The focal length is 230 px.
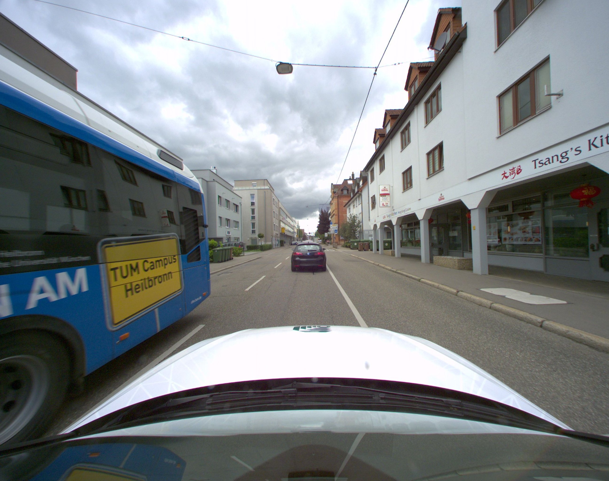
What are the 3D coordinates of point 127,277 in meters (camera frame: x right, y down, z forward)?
(-2.20, 0.46, 2.77)

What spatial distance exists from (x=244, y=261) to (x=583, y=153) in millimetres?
17595

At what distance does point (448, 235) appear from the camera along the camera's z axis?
47.3ft

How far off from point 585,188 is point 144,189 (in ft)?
36.2

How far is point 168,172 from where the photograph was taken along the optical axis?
380 cm

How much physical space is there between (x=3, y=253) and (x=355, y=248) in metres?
34.2

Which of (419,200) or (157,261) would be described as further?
(419,200)

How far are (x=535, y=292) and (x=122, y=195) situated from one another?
9699mm

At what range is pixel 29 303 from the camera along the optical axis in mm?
1803

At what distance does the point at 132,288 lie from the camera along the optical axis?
2.85 metres

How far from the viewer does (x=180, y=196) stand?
438cm

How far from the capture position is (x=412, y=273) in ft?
30.9

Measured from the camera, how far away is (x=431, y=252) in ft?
47.5

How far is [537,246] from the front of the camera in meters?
9.18

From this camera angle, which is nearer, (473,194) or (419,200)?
(473,194)

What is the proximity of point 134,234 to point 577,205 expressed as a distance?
35.2ft

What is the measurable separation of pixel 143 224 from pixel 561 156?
905 cm

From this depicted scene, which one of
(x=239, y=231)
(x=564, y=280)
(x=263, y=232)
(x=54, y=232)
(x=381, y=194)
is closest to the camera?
(x=54, y=232)

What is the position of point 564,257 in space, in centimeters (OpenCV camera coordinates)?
(871, 63, 778)

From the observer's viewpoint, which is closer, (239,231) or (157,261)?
(157,261)

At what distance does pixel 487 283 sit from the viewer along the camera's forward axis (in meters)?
6.85

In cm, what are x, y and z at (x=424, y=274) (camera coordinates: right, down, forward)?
(455, 136, 895)

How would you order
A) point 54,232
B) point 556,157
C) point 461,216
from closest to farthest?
point 54,232, point 556,157, point 461,216
